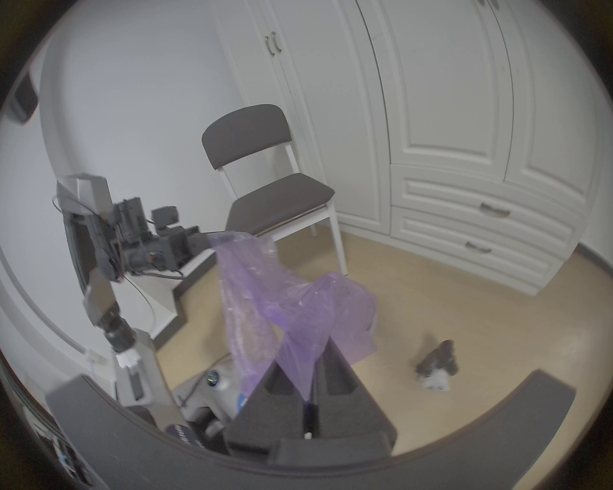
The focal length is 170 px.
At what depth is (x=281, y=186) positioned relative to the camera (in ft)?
2.199

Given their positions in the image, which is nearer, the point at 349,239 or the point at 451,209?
the point at 451,209

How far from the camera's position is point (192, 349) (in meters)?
0.690

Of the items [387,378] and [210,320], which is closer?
[387,378]

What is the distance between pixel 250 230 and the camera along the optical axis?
0.478 meters

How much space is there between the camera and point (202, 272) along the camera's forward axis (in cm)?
111.1

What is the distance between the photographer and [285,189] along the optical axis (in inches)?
24.41

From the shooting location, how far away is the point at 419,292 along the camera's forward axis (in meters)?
0.602

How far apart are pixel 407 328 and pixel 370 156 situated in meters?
0.672

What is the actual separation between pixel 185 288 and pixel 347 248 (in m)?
1.168

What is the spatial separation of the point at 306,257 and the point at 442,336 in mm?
755

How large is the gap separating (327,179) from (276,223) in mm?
467

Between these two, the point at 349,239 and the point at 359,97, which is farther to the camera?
the point at 349,239

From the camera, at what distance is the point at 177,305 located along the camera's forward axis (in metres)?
0.883

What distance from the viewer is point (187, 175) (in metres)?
0.855

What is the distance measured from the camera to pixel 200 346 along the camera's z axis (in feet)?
2.275

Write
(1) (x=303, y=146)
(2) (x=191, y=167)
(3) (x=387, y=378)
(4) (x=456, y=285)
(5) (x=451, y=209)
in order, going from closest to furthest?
(3) (x=387, y=378), (5) (x=451, y=209), (4) (x=456, y=285), (1) (x=303, y=146), (2) (x=191, y=167)

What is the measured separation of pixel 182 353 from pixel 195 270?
0.581m

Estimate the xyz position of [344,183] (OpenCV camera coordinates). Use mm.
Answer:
(184, -300, 755)

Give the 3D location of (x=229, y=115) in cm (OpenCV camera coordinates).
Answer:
(-33.1, -56.1, 55.6)

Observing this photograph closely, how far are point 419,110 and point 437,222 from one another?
415mm

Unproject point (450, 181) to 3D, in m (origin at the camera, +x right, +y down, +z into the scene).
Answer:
(0.480, -0.215, 0.419)

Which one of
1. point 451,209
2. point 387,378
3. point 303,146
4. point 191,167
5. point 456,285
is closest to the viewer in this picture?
point 387,378
